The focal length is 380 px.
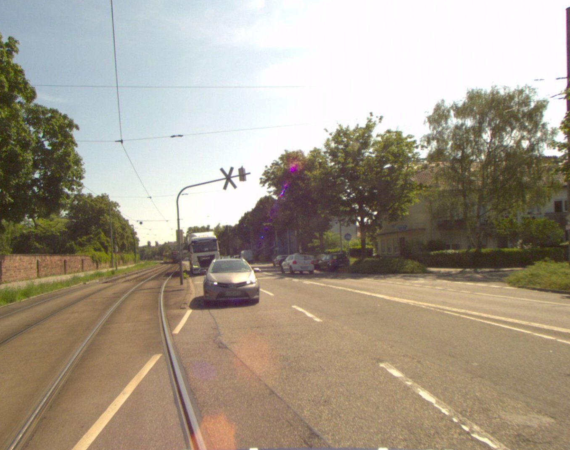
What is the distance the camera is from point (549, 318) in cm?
893

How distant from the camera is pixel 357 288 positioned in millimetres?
16744

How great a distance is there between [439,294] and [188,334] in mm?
9909

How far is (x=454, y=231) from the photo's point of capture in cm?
3569

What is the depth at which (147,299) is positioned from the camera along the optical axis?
1459cm

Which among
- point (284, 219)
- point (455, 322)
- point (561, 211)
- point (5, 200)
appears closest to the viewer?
point (455, 322)

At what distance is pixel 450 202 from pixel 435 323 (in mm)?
25152

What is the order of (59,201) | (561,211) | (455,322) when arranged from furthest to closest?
(561,211) → (59,201) → (455,322)

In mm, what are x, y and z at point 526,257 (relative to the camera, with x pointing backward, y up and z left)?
(-28767, -2438, -17073)

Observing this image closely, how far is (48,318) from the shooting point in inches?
412

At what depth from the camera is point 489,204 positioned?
2963 cm

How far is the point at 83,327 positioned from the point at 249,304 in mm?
5439

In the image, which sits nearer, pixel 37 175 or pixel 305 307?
pixel 305 307

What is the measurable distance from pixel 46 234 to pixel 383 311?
251 ft

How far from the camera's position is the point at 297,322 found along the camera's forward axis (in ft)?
30.3

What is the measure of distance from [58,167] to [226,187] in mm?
14140

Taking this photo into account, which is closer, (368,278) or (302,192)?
(368,278)

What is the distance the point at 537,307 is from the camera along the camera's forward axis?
1079cm

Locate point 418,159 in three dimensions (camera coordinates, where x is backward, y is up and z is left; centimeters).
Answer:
(-2865, 455, -931)

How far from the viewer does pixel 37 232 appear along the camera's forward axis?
69022mm

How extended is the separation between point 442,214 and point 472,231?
7847mm

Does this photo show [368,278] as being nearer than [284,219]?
Yes

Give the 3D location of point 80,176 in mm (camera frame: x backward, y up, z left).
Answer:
(-27797, 3617, 15399)
